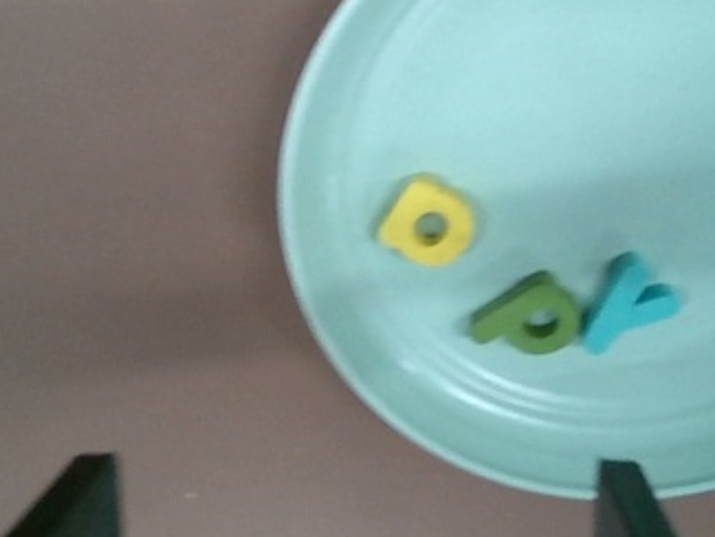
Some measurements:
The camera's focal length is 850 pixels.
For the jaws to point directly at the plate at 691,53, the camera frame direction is up.
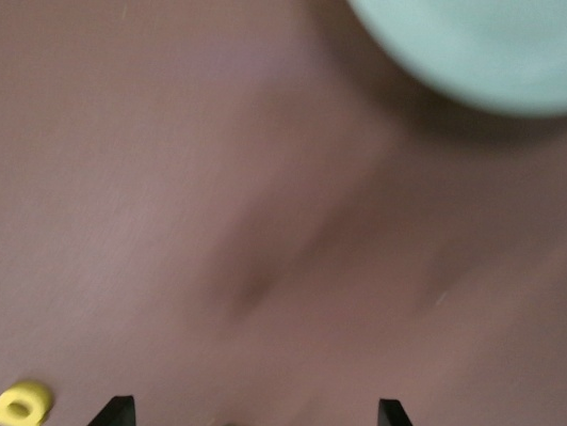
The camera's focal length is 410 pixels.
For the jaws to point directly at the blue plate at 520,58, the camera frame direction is up.
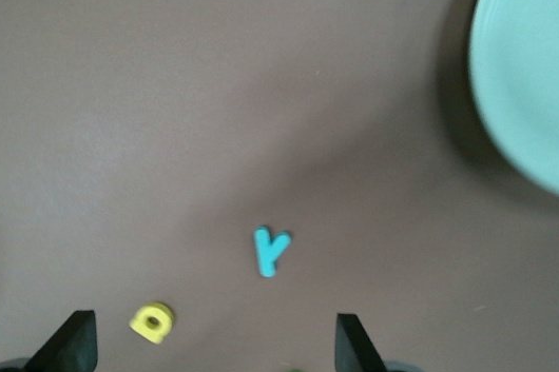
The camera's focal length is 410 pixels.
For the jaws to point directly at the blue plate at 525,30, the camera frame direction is up.
